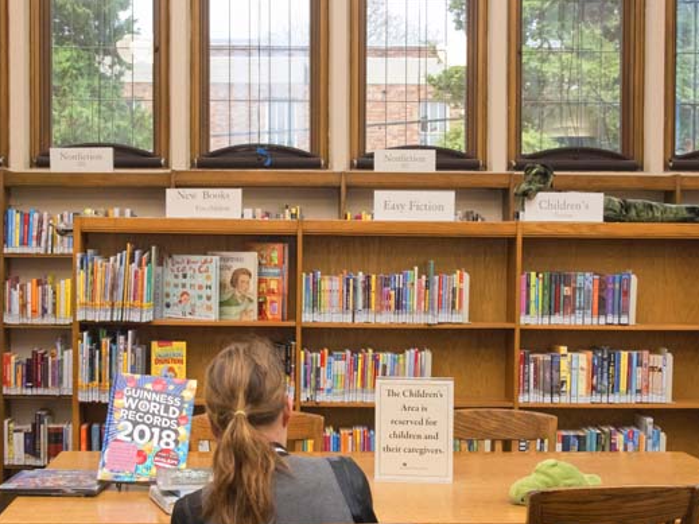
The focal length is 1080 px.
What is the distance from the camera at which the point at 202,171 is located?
6.99 metres

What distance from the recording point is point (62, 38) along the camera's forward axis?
724 cm

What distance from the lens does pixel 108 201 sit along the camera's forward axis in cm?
706

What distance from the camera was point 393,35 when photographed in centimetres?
742

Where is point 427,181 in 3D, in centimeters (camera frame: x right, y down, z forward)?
(50, -52, 706)

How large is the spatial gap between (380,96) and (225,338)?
2.87 metres

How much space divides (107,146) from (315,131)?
4.59 ft

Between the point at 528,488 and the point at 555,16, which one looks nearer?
the point at 528,488

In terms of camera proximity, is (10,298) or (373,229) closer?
(373,229)

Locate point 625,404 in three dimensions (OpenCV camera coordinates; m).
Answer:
(1.28, 0.67, 5.10)

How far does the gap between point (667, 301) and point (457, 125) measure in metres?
2.58

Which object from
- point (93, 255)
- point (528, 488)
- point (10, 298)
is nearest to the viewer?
point (528, 488)

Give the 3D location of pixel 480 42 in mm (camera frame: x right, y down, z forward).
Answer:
(876, -1478, 7372)

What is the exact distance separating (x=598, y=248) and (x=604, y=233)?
0.34 meters

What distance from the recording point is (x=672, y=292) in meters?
5.27

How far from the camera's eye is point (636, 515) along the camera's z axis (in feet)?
7.89

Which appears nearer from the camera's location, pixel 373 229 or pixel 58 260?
pixel 373 229

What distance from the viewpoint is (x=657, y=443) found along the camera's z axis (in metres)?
5.13

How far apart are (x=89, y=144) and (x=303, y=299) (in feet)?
9.34

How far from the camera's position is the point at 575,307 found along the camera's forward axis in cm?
513

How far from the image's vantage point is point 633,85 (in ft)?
24.4

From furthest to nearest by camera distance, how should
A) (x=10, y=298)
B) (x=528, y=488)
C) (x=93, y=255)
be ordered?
(x=10, y=298), (x=93, y=255), (x=528, y=488)

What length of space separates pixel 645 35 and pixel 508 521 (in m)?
5.55
